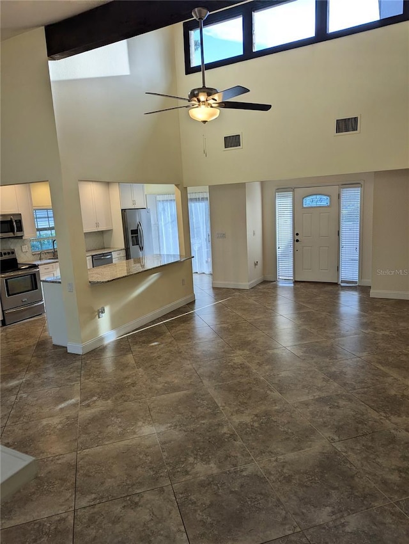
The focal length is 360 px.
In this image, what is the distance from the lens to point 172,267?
20.1 ft

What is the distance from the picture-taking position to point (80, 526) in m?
2.03

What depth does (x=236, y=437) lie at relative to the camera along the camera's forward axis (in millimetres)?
2752

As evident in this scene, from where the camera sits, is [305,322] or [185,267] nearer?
[305,322]

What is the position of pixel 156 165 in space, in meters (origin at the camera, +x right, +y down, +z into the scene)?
(-0.75, -1.66, 5.61)

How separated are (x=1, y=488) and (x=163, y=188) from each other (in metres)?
8.53

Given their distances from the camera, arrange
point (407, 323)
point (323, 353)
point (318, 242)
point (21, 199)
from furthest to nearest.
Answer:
1. point (318, 242)
2. point (21, 199)
3. point (407, 323)
4. point (323, 353)

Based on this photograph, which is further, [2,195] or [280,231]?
[280,231]

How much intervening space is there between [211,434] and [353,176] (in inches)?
233

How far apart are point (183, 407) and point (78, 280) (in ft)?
6.83

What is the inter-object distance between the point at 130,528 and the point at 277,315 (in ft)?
13.3

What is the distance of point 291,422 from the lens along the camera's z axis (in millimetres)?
2902

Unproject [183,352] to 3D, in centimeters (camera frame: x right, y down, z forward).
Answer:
(-26, 99, 442)

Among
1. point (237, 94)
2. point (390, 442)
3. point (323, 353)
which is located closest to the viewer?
point (390, 442)

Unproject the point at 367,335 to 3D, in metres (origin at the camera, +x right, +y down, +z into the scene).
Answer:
(2.11, 0.82, 4.65)

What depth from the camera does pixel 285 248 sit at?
7.97m

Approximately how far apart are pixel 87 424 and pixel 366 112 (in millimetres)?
4996

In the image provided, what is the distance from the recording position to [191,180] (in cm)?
615

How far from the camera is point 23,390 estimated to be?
12.0 ft

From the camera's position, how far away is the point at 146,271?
17.7 ft

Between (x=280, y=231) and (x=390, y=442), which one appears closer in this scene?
(x=390, y=442)

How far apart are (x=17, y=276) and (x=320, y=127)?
515 centimetres

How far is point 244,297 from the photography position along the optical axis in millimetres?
6871
